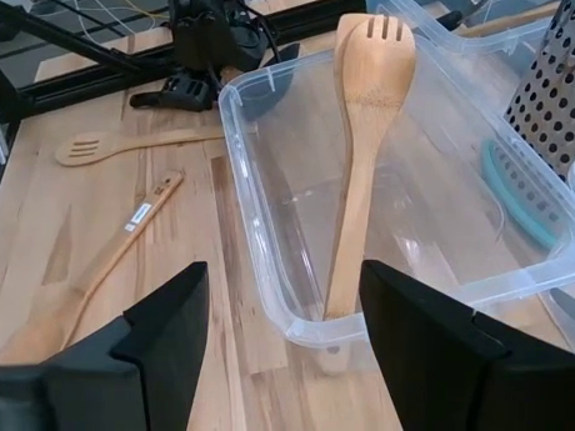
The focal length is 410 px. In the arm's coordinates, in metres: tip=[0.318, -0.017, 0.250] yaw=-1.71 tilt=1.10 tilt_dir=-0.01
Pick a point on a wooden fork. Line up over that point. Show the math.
Wooden fork: at (364, 169)
Spot straight below the gripper: below the image
Error right in the image ≈ 0.047 m
Error up in the image ≈ 0.185 m
Image right, in the arm's axes = (cos(yaw), sin(yaw)) = (cos(-1.71), sin(-1.71)) = (-0.139, -0.990)
Image up, in the arm's axes = (-sin(yaw), cos(yaw)) = (0.990, -0.139)
Move = error right × image right + error up × image up = 0.047 × (-0.139, -0.990) + 0.185 × (0.990, -0.139) = (0.177, -0.072) m
Target = tip + move = (0.318, -0.017) + (0.177, -0.072) = (0.495, -0.089) m
Distance to move = √(0.177² + (-0.072)²) = 0.191 m
Already lined up (within 0.02 m)? 0.191 ≥ 0.02, so no
